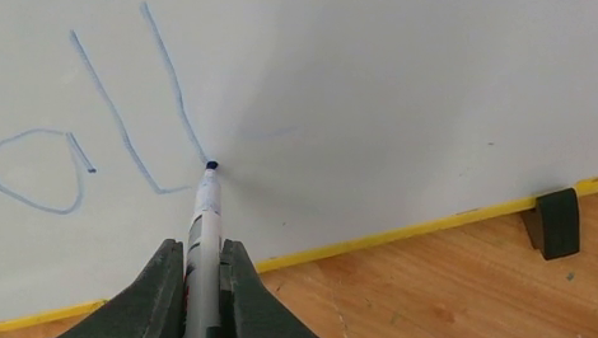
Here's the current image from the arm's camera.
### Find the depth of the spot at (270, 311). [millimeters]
93 mm

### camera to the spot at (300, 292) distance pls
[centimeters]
25.0 cm

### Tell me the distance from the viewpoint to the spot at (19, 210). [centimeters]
19.5 cm

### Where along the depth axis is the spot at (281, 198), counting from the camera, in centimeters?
20.5 cm

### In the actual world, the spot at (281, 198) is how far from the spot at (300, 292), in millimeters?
64 mm

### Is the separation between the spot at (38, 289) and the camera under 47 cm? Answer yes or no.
yes

